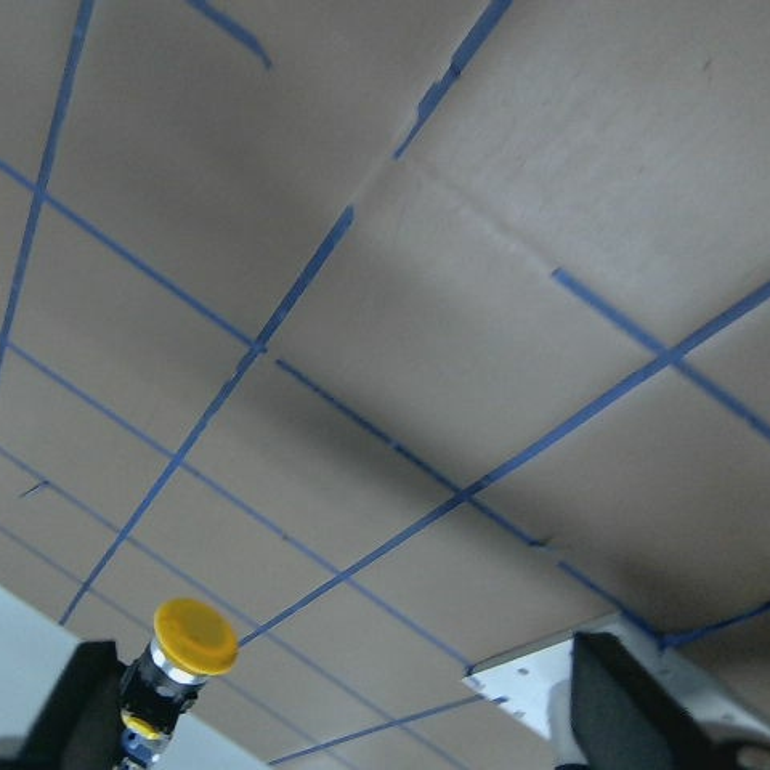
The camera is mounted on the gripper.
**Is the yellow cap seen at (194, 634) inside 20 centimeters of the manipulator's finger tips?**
no

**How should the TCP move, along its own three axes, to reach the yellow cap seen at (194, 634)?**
left 5.9 centimeters; down 9.5 centimeters; forward 21.5 centimeters

